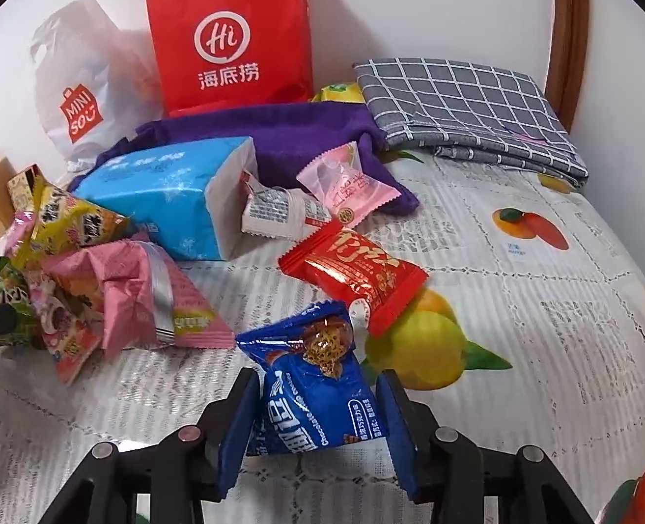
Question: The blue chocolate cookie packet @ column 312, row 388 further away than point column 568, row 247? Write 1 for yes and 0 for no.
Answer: 0

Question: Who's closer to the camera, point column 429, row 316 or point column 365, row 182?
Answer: Point column 429, row 316, I think.

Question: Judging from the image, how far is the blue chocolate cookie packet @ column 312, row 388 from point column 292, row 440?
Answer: 1.9 cm or so.

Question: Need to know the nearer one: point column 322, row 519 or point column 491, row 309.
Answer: It's point column 322, row 519.

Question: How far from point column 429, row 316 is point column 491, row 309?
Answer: My estimate is 4.2 cm.

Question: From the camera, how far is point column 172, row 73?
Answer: The camera is 36.1 cm from point column 172, row 73.

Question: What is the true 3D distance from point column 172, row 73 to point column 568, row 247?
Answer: I'd say 54.7 cm.

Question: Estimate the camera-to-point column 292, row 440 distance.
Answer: Roughly 8.7 cm.

